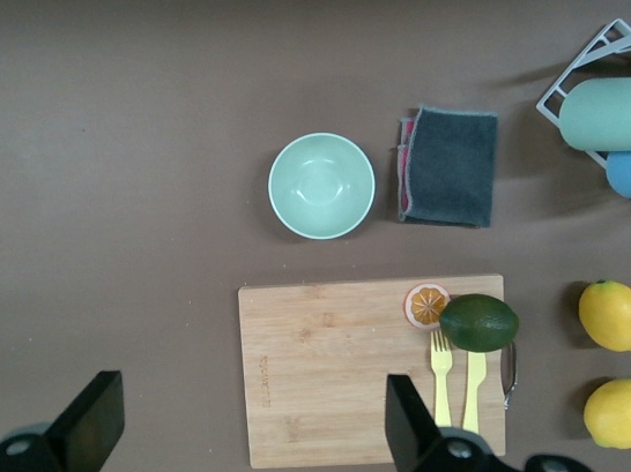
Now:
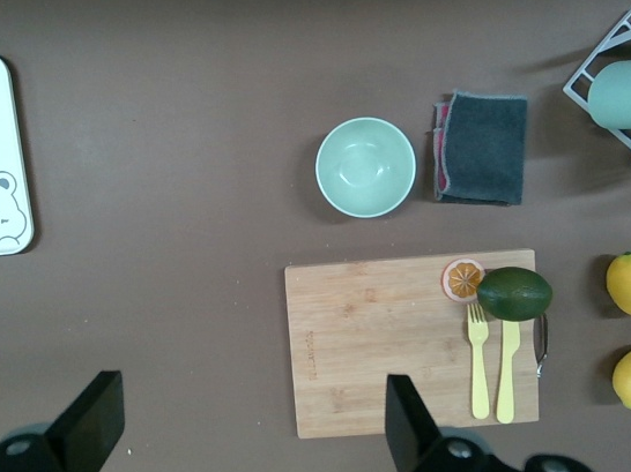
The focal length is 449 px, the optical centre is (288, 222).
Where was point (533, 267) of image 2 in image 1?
[500, 293]
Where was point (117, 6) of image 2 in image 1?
[66, 9]
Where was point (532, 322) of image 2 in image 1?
[499, 352]
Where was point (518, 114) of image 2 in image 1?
[487, 132]
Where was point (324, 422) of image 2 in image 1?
[278, 452]
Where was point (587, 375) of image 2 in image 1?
[558, 408]
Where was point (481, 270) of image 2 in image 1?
[446, 296]
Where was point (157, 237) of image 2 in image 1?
[106, 253]
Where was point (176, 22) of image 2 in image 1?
[128, 27]
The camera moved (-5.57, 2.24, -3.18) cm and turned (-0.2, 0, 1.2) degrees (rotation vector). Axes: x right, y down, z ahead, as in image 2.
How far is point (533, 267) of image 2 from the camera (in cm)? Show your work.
In image 1: (500, 293)
Lens distortion: small
Corrected for the turn = (500, 293) rotated by (0.2, 0, -1.2) degrees = (501, 287)
Parallax in x = 501 - 533 = -32 px
Pixels from centre = 501 - 288 = 213 px
Depth = (focal length * move right - pixels from centre * move ahead) / parallax = (449 * (-5.57) - 213 * (-3.18)) / (-32) = (-2500.93 - (-677.34)) / (-32) = -1823.59 / (-32) = 57.0 cm
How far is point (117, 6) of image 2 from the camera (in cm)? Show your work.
In image 1: (66, 9)
Lens distortion: small
Corrected for the turn = (66, 9) rotated by (0.2, 0, -1.2) degrees = (61, 12)
Parallax in x = 61 - 117 = -56 px
Pixels from centre = 61 - 288 = -227 px
Depth = (focal length * move right - pixels from centre * move ahead) / parallax = (449 * (-5.57) - (-227) * (-3.18)) / (-56) = (-2500.93 - 721.86) / (-56) = -3222.79 / (-56) = 57.5 cm
